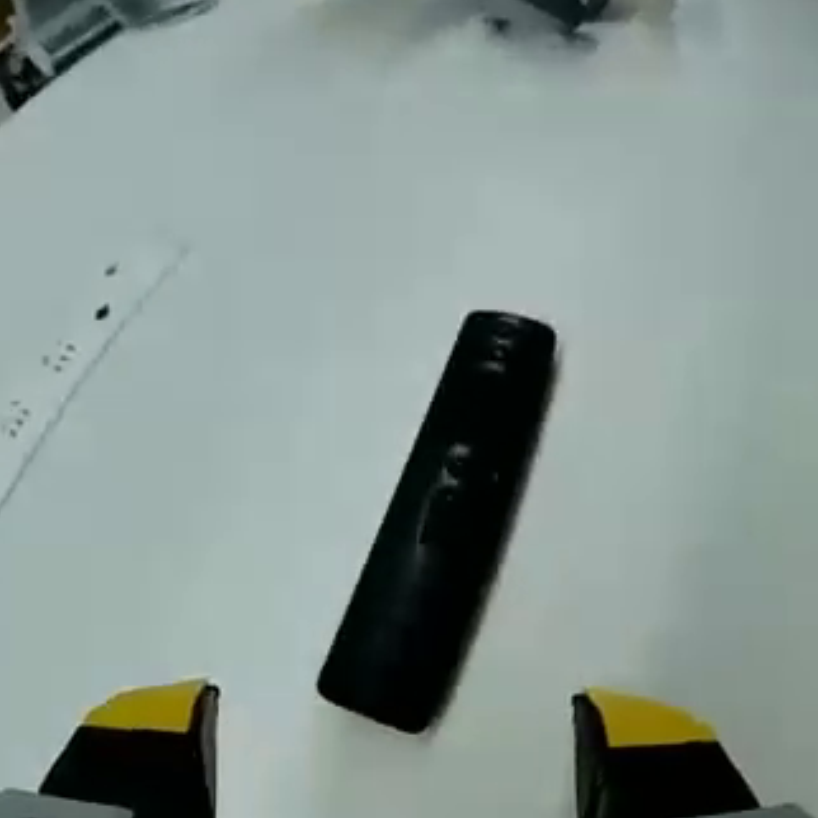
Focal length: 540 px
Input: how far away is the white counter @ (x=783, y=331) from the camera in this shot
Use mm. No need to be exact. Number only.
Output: 197
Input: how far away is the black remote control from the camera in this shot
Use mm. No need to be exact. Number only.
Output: 172
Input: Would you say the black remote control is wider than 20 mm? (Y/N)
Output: Y.
